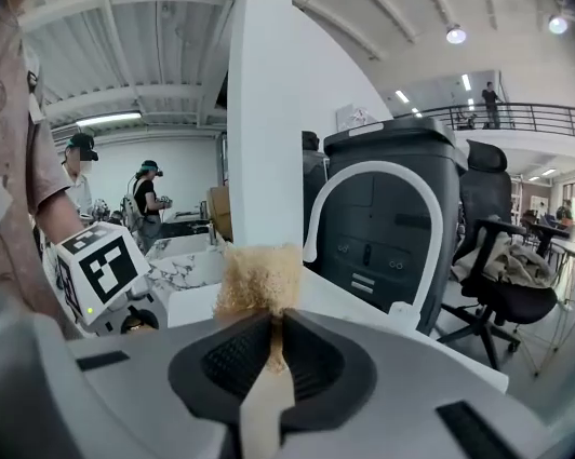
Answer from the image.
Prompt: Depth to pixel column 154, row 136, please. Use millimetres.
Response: The camera is 2479 millimetres from pixel column 154, row 136.

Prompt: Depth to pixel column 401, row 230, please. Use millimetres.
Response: The camera is 494 millimetres from pixel column 401, row 230.

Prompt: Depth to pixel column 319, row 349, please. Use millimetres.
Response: The camera is 68 millimetres from pixel column 319, row 349.

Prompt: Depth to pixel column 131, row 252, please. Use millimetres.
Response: The camera is 139 millimetres from pixel column 131, row 252.

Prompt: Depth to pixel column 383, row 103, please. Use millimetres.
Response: The camera is 2480 millimetres from pixel column 383, row 103.

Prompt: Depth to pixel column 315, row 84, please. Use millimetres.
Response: The camera is 1695 millimetres from pixel column 315, row 84.

